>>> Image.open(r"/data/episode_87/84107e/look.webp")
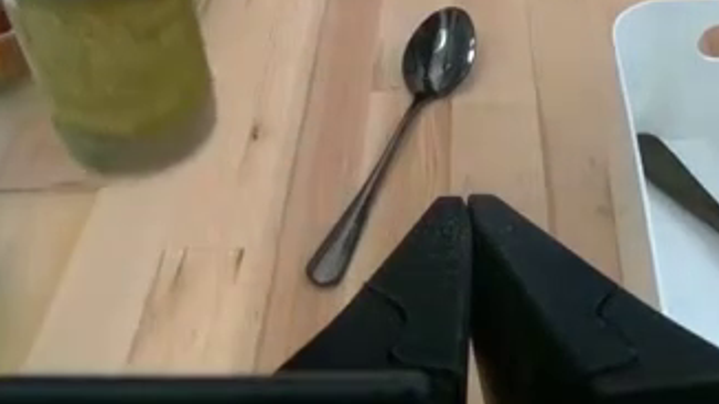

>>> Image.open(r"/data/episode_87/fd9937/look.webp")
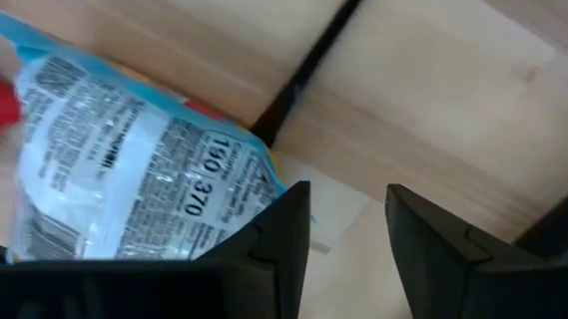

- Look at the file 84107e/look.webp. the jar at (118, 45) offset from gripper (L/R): Left 7.9 cm.
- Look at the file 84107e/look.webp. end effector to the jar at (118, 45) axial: 6.6 cm.
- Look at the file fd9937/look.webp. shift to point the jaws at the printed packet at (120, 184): Left 7.7 cm, then up 0.4 cm.
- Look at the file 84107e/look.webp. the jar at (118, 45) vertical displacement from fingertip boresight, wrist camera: Up 0.9 cm.
